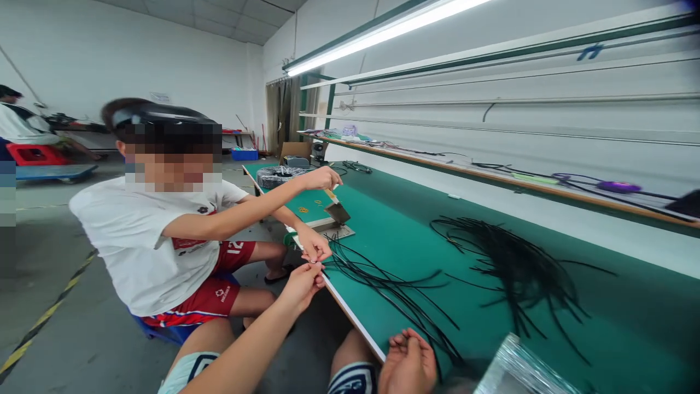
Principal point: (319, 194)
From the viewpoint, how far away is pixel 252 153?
4.867 meters

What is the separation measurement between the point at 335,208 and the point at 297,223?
16.1 cm

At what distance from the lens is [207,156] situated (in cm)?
47.5

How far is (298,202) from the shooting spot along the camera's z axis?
917mm

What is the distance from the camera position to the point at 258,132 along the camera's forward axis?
194.07 inches

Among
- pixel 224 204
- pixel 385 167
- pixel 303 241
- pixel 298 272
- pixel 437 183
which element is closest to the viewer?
pixel 298 272

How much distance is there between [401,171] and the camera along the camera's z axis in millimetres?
1763

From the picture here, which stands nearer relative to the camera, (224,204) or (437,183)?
(224,204)

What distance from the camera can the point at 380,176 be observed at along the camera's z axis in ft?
5.257

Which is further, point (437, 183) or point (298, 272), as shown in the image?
point (437, 183)

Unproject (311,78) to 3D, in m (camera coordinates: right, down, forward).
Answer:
(-0.113, -2.086, 2.305)

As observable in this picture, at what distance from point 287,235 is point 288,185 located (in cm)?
31.3

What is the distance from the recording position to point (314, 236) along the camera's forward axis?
0.485 metres

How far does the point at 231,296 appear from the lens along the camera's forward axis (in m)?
0.656

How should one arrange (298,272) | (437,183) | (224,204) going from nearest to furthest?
(298,272)
(224,204)
(437,183)

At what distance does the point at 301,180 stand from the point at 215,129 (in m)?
0.321

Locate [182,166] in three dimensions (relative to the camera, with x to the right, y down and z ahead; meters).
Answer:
(-0.356, -0.095, 0.442)

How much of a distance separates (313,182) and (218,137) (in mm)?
337

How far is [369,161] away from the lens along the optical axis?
2000mm

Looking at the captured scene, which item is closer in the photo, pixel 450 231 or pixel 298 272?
pixel 298 272

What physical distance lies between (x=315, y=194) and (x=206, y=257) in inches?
24.70

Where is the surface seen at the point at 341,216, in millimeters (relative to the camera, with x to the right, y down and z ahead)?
(89, 124, 685)

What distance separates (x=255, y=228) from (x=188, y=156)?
1587 mm
